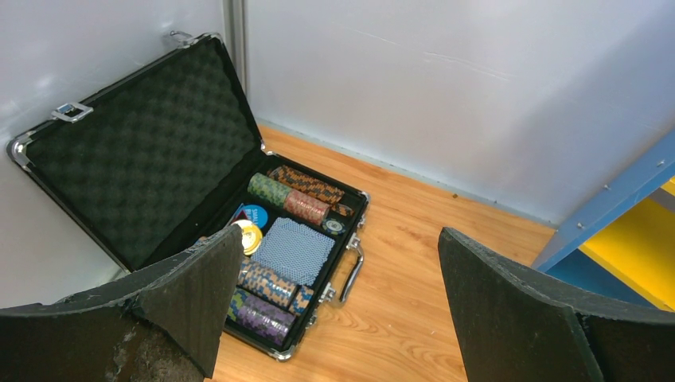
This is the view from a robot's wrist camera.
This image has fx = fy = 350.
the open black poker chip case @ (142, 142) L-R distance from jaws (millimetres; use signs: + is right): -249
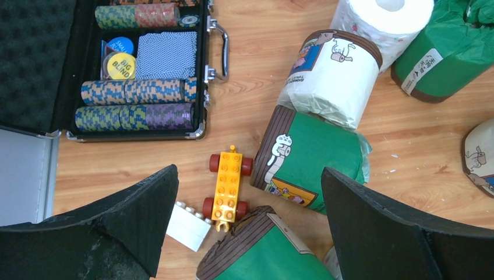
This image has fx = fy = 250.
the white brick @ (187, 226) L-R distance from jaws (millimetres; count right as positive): -84
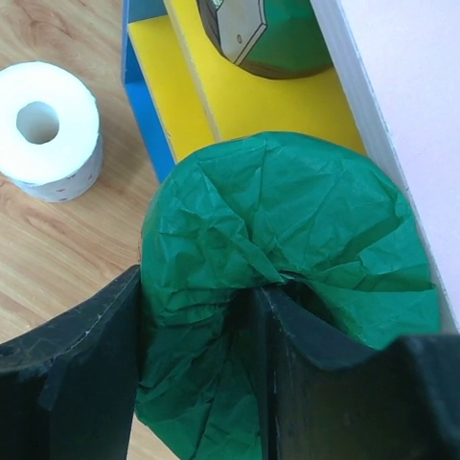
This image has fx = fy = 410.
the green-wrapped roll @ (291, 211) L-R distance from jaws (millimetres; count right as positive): 28
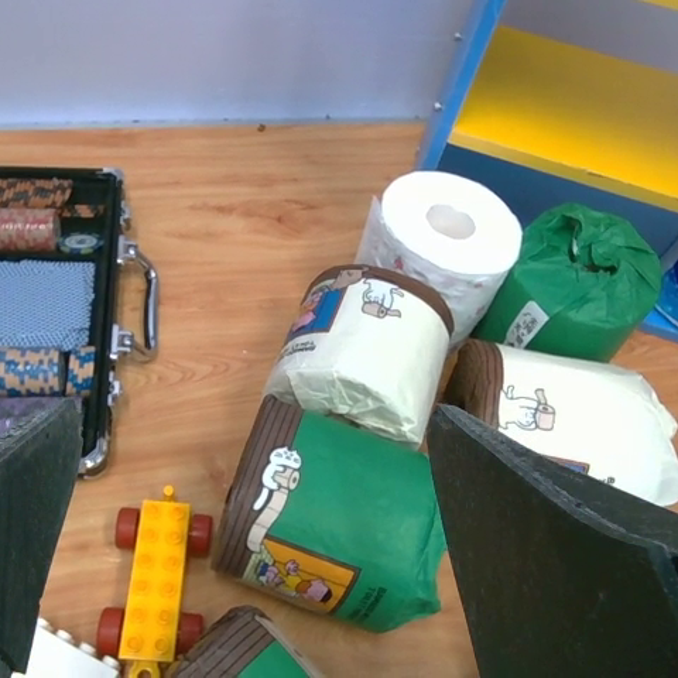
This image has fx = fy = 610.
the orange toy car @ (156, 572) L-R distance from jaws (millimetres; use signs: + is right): -63
